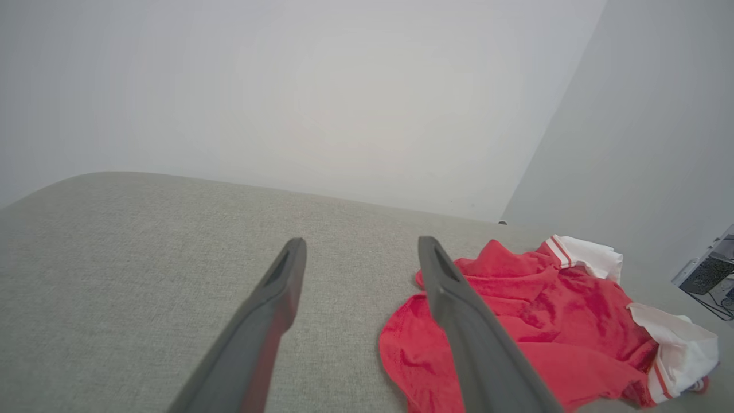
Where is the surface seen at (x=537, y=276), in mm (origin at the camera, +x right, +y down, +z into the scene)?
(178, 81, 286)

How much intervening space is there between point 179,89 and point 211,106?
64mm

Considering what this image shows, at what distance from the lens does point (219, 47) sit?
0.519 meters

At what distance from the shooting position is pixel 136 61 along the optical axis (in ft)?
1.680

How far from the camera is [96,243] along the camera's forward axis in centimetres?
27.6

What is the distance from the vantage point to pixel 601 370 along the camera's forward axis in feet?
0.709

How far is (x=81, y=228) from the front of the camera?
11.49 inches

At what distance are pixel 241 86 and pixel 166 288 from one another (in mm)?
441

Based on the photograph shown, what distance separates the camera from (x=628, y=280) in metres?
0.445

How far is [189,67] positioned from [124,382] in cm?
54.2

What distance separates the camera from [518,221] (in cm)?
81.5

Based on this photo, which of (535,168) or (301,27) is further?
(535,168)

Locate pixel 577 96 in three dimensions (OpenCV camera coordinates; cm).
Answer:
(52.1, -24.9, 67.0)

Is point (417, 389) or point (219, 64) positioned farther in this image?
point (219, 64)

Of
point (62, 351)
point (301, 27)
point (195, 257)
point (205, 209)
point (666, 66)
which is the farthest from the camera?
point (666, 66)

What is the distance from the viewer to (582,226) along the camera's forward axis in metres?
0.859

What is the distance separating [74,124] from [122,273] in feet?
1.748

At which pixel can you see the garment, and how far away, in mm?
[544, 321], 264 mm
